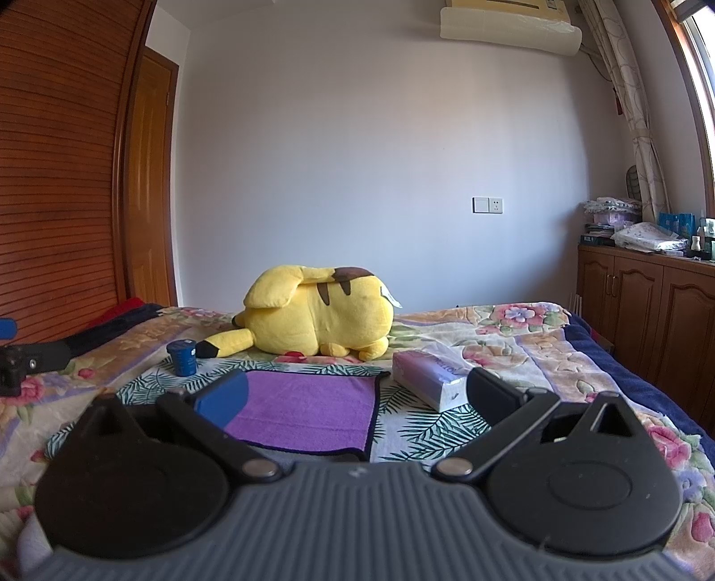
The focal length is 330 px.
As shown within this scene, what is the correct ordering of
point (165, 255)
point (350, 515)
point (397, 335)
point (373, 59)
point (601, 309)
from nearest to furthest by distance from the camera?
point (350, 515) < point (397, 335) < point (601, 309) < point (373, 59) < point (165, 255)

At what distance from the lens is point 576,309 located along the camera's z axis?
1549 mm

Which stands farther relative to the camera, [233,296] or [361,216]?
[233,296]

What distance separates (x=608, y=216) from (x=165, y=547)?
1.836 metres

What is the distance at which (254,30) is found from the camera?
155.1 cm

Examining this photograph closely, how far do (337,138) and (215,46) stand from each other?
117.6cm

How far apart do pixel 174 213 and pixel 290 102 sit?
0.997 meters

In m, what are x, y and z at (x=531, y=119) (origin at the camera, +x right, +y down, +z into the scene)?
(0.957, -0.969, 1.477)

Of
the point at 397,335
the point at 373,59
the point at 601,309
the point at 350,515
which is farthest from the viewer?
the point at 373,59

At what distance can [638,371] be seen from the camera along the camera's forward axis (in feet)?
3.247

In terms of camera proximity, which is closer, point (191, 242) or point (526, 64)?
point (526, 64)

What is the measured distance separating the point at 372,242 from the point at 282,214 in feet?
1.715

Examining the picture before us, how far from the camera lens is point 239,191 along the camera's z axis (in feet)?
5.816

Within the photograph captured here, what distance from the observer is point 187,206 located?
1.830 metres

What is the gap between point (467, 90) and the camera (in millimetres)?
1500

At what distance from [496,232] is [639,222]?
32.70 inches

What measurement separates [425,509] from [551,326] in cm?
98.4

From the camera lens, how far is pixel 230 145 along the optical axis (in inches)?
67.84

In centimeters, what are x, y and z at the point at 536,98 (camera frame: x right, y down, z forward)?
(100.7, -110.5, 144.3)

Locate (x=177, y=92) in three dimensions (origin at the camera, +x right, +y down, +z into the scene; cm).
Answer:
(-121.9, -134.8, 167.0)

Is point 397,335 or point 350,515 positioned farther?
point 397,335

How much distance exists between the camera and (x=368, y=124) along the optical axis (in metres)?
1.612

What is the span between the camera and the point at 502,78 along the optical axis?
4.756 ft
